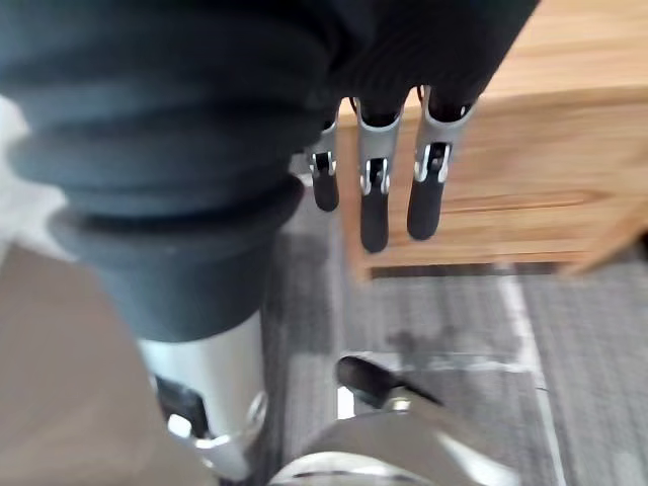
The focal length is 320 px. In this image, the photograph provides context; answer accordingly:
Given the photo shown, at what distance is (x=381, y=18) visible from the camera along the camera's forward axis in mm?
62

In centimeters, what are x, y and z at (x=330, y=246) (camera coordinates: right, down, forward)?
(5.1, -2.7, 73.0)

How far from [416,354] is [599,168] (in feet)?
1.333

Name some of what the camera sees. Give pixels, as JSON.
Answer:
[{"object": "wooden nightstand", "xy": [505, 182]}]

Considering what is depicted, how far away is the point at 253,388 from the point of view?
0.379ft

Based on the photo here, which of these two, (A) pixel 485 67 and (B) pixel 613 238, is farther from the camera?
(B) pixel 613 238

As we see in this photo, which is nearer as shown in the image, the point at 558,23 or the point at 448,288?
the point at 558,23

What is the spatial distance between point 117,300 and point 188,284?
0.023m

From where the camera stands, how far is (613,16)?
0.996 feet

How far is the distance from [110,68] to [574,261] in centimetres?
81.5

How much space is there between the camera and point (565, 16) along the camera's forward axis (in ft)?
1.009

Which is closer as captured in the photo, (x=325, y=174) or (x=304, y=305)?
(x=325, y=174)

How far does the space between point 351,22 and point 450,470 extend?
0.226 metres

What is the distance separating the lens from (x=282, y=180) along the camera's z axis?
7.1 centimetres

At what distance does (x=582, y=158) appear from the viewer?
0.372 metres

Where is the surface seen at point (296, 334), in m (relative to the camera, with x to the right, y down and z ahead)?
(-0.025, 0.156, 0.654)

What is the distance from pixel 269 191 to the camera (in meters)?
0.068

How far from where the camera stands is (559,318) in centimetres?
63.1
